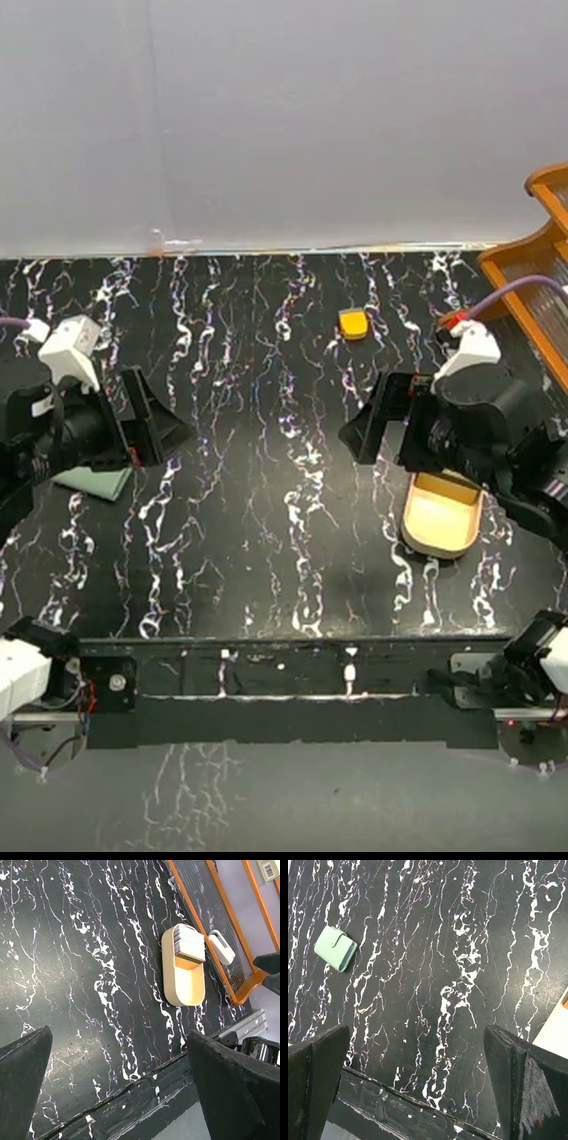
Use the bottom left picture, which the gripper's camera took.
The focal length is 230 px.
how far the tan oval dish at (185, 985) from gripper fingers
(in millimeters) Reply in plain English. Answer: Right now, the tan oval dish at (185, 985) is 441 mm from the gripper tips.
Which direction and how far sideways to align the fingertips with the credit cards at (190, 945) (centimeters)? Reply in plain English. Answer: Measured sideways from the fingers, the position of the credit cards at (190, 945) is 15.3 cm right.
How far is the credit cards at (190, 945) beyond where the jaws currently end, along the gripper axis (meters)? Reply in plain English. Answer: Along where the gripper points, the separation between its tips and the credit cards at (190, 945) is 0.342 m.
